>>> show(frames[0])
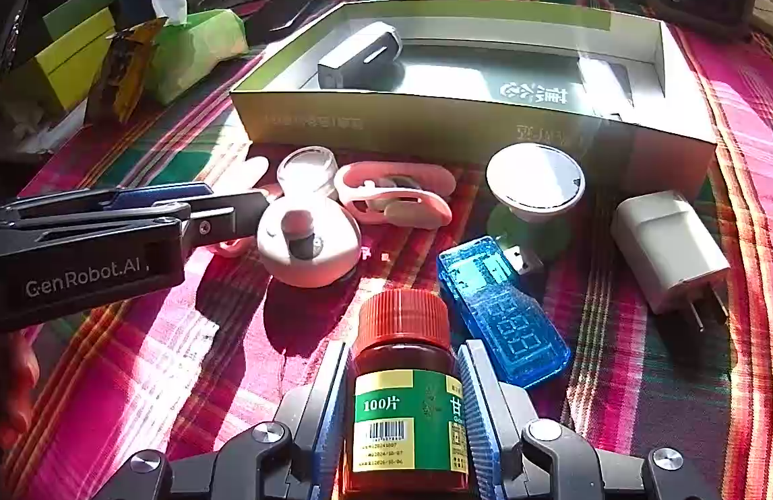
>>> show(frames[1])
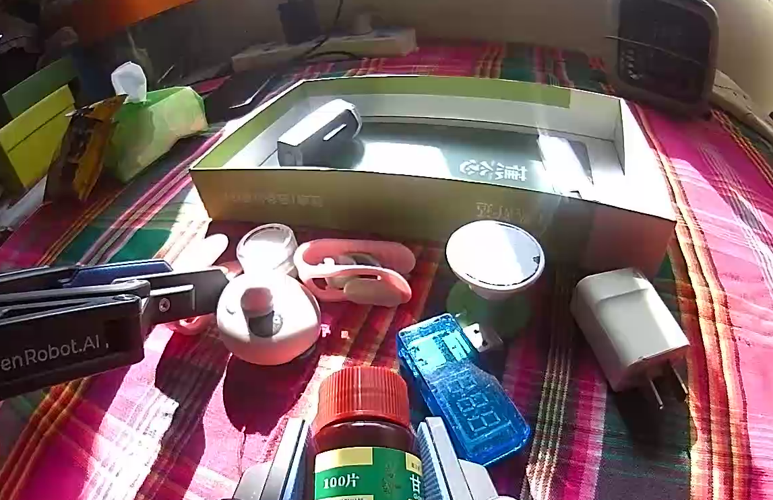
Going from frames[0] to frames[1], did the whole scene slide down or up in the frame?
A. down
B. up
A
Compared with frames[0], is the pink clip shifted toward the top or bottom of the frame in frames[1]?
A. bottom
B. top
A
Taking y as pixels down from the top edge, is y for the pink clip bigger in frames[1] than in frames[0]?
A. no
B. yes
B
